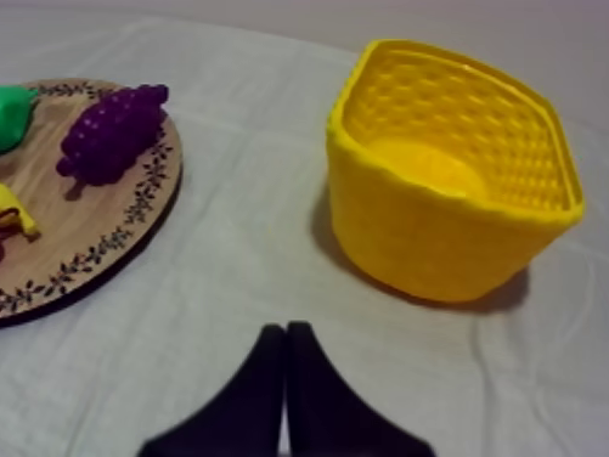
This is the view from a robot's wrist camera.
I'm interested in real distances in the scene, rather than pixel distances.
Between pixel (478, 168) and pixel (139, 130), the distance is 32.0 cm.
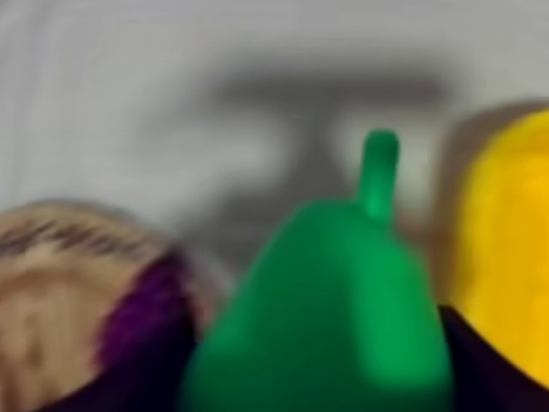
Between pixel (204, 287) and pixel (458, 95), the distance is 22.0 cm.
